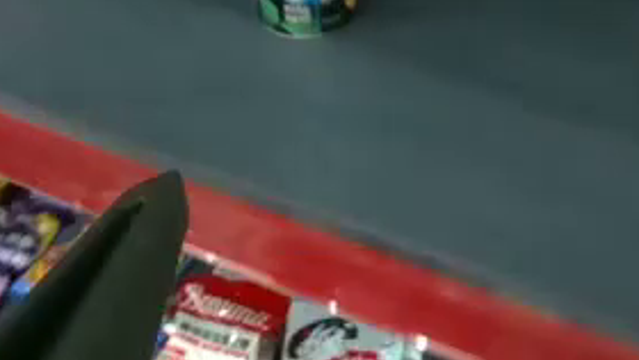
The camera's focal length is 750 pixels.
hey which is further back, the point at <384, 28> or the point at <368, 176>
point at <384, 28>
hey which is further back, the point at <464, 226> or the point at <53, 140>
point at <53, 140>
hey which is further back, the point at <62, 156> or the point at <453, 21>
point at <453, 21>
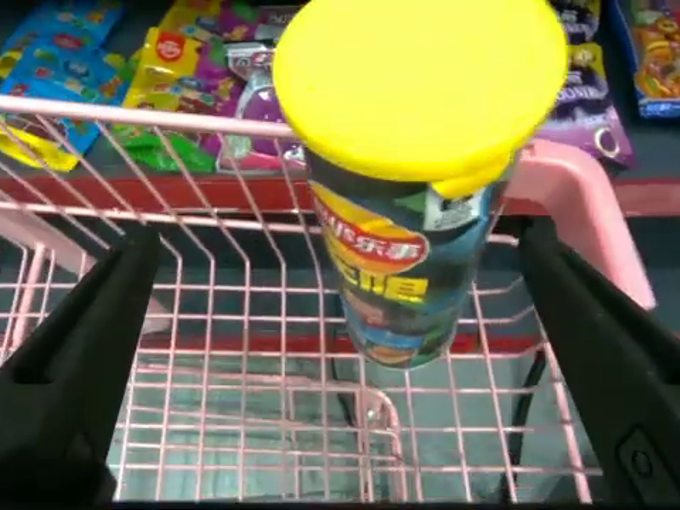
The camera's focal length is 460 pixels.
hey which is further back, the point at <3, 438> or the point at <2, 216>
point at <2, 216>
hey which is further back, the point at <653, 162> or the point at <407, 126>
point at <653, 162>
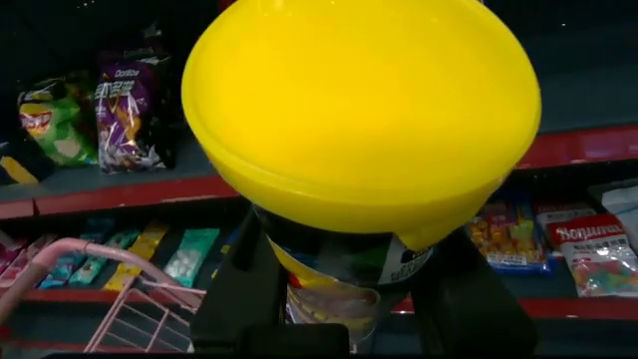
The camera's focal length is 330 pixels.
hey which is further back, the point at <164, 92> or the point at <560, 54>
point at <164, 92>
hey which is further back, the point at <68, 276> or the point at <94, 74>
point at <68, 276>
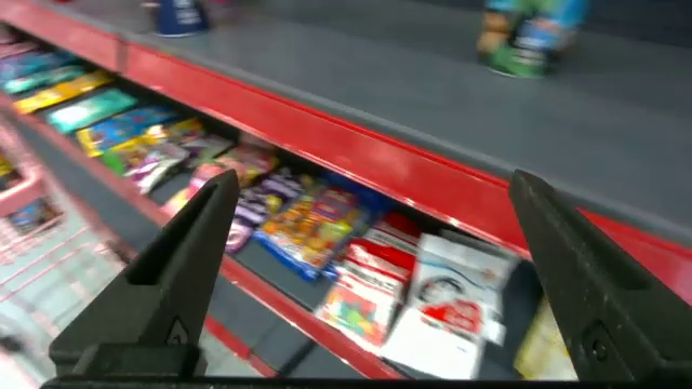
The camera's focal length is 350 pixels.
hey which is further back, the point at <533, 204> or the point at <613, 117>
point at <613, 117>
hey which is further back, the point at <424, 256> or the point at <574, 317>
point at <424, 256>
